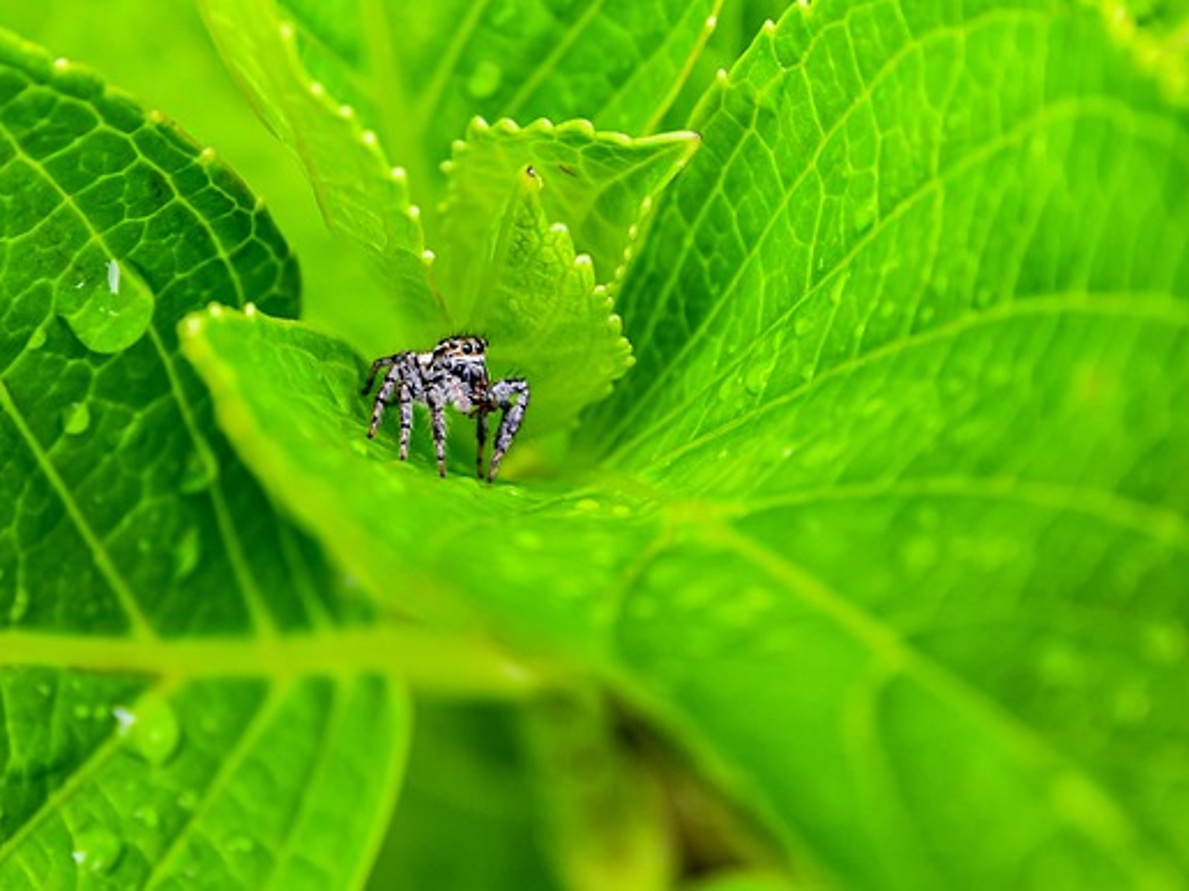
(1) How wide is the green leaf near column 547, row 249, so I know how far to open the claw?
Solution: To grasp the green leaf near column 547, row 249, the gripper must open about 0.4 inches.
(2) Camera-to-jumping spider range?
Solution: The jumping spider has a depth from the camera of 5.3 inches.
